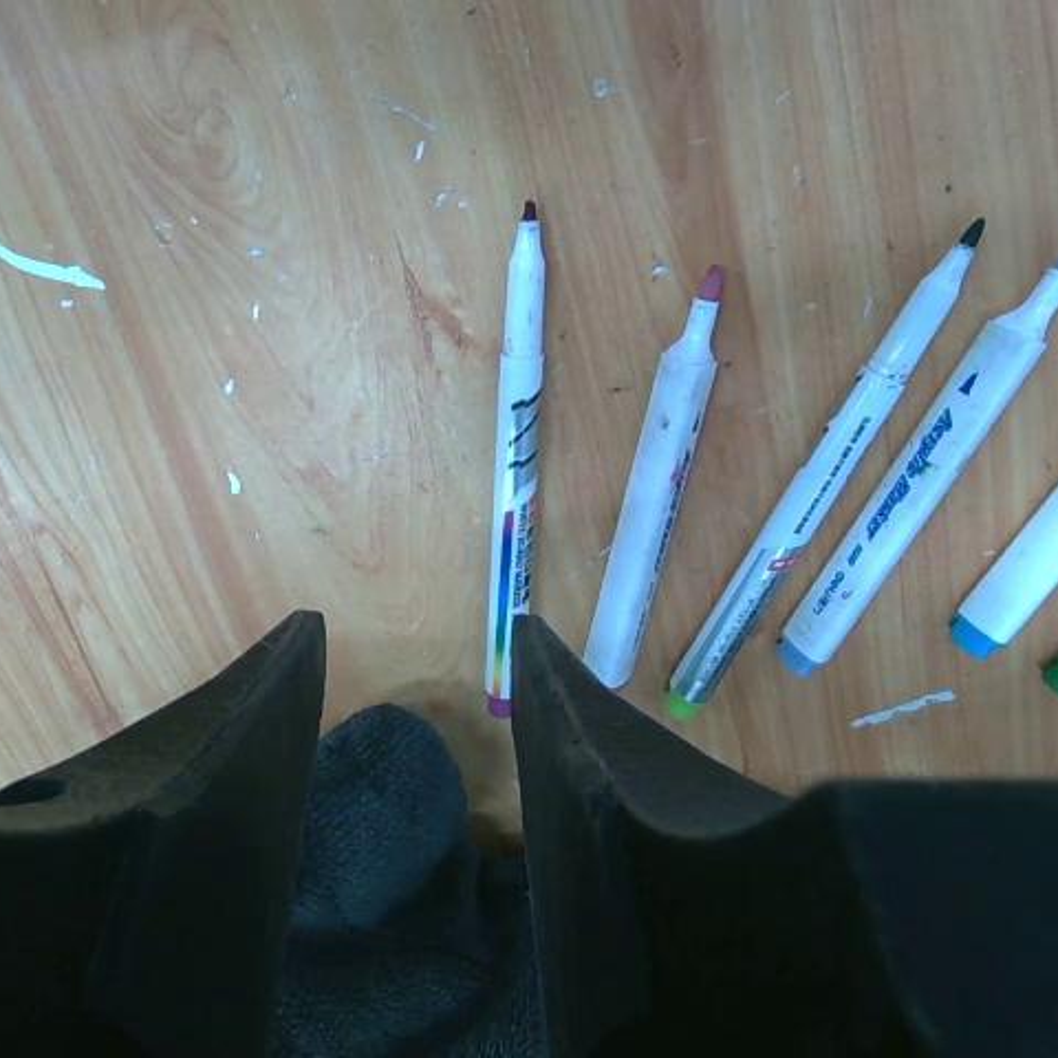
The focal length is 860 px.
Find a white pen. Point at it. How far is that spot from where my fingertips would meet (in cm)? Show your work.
Where the fingertips would meet: pixel (414, 636), depth: about 14.9 cm
White pen: pixel (1010, 347), depth: about 17.7 cm
Ahead = object depth - fingertip depth = 17.7 - 14.9 = 2.8 cm
Right of the fingertips: about 12.3 cm
Down from the fingertips: about -5.6 cm
Total distance = sqrt(ahead^2 + right^2 + down^2) = sqrt(2.8^2 + 12.3^2 + (-5.6)^2) = 13.8 cm
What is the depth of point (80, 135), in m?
0.198
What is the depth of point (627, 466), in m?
0.210
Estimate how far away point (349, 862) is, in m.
0.203
